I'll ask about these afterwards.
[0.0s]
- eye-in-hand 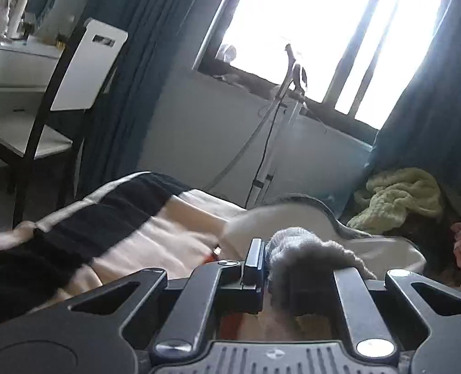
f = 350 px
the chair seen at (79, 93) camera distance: 1.28 metres
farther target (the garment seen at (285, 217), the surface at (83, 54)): the surface at (83, 54)
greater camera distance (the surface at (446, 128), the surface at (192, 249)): the surface at (446, 128)
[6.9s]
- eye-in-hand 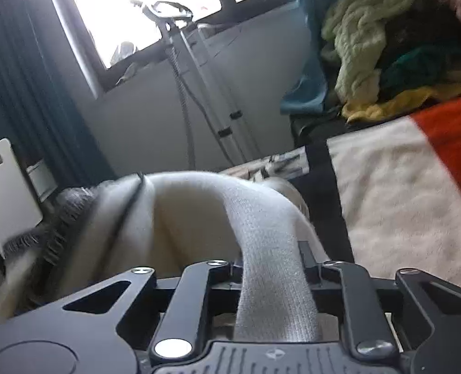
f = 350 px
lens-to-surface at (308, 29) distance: 1.23 metres
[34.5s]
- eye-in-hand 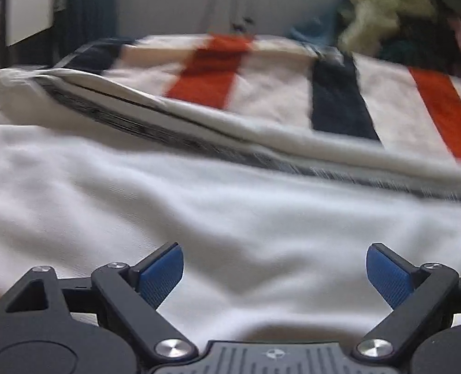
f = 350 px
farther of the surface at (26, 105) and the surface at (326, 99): the surface at (326, 99)
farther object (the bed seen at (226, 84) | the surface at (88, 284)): the bed seen at (226, 84)
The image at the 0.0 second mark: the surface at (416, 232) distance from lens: 1.29 metres
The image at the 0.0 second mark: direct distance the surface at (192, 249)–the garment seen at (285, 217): 0.17 metres
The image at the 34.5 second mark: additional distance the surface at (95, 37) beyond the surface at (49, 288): 1.57 metres
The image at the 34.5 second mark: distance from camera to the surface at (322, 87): 0.55 metres
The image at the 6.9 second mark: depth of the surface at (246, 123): 1.51 metres
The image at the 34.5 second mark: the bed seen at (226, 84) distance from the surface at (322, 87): 0.16 metres
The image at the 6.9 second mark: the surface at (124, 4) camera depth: 1.54 metres
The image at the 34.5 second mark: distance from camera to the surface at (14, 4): 0.92 metres
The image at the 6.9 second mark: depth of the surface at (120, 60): 1.61 metres
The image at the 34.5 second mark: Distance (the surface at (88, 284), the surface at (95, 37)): 1.90 metres
